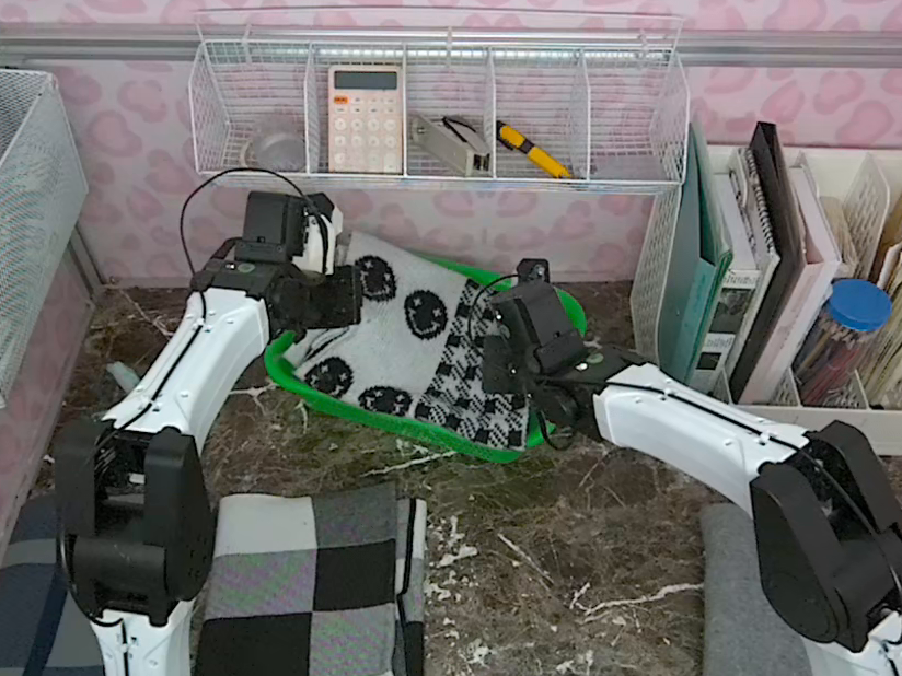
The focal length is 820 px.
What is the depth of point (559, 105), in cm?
102.4
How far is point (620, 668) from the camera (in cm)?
86.8
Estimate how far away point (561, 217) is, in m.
1.19
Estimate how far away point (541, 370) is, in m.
0.76
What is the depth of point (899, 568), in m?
0.56
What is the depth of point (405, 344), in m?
1.00
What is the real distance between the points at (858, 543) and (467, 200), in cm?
74.5
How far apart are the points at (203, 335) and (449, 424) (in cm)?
35.2
